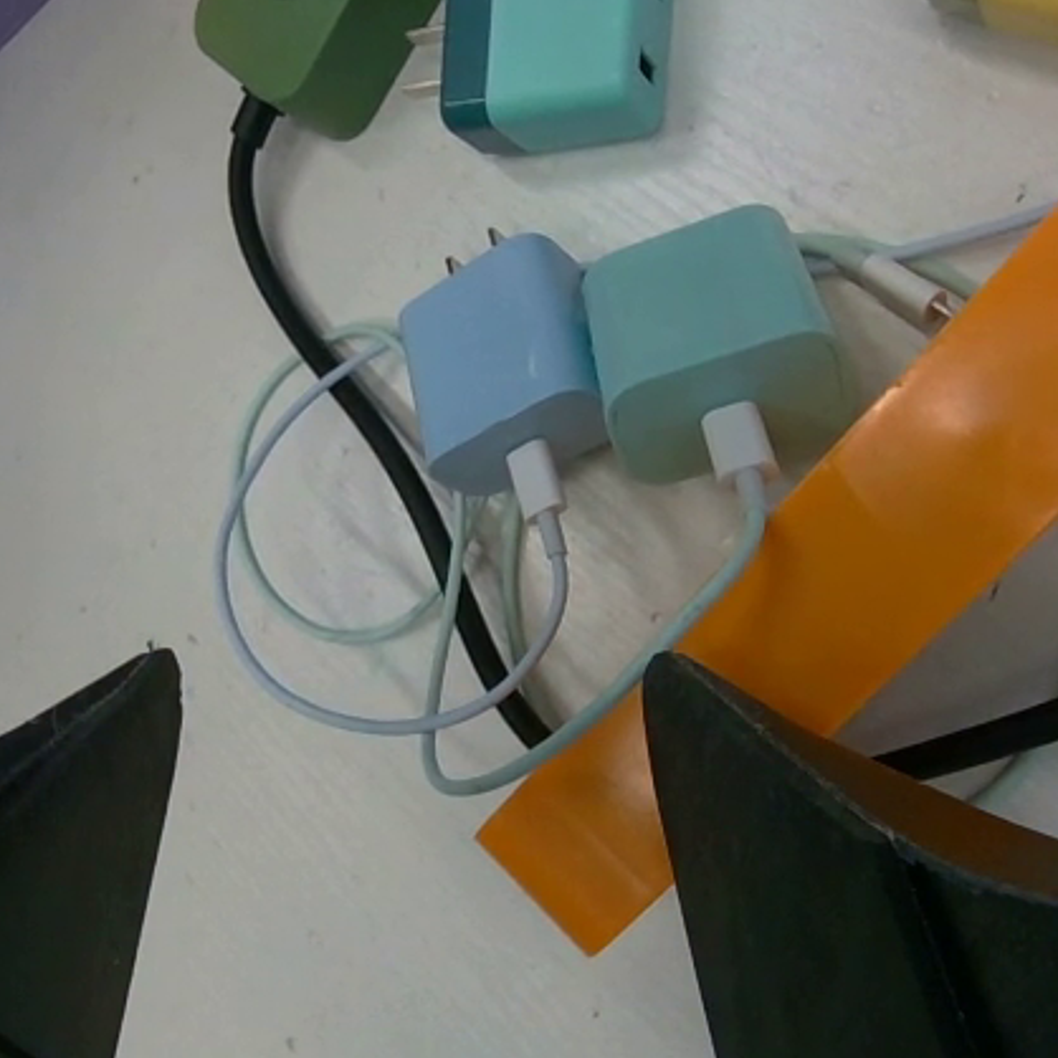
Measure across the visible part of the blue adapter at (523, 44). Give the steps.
Physical span: about 4.9 cm
Edges: (444, 44), (669, 44)
Span in pixels = 669 - 444 = 225 px
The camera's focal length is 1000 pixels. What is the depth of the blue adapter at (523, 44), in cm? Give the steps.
Depth = focal length * physical span / span in pixels = 1000 * 4.9 / 225 = 21.8 cm
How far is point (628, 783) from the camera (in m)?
0.173
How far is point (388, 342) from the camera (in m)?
0.254
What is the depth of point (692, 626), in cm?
16.2
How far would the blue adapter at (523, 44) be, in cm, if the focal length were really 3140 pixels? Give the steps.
Depth = focal length * physical span / span in pixels = 3140 * 4.9 / 225 = 68.4 cm
